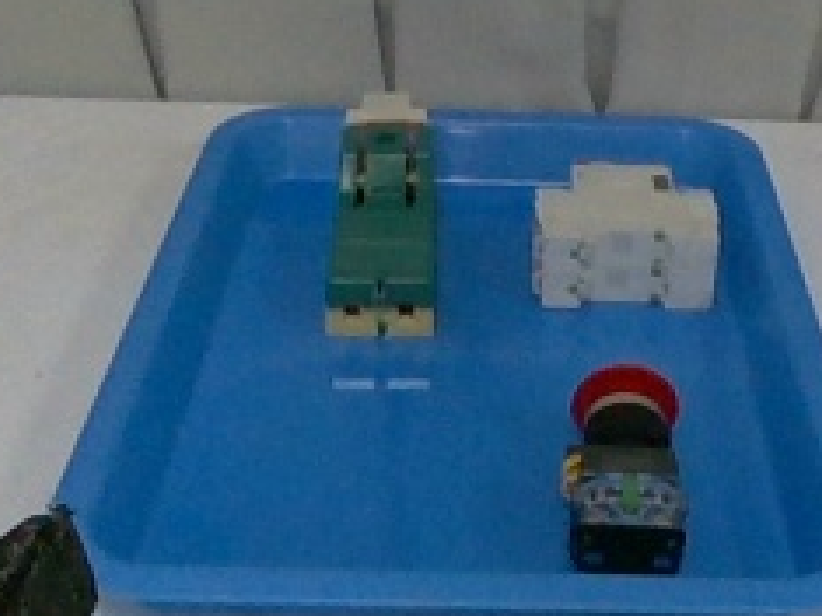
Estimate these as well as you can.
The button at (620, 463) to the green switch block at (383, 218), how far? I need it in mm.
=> 177mm
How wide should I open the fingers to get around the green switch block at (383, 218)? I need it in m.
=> Approximately 0.041m.
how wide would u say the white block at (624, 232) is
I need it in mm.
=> Something like 75mm.
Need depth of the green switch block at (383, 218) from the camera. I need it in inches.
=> Roughly 23.0in from the viewpoint.
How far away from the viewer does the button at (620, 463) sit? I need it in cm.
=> Approximately 45.5cm.
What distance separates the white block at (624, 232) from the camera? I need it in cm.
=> 57.2cm.
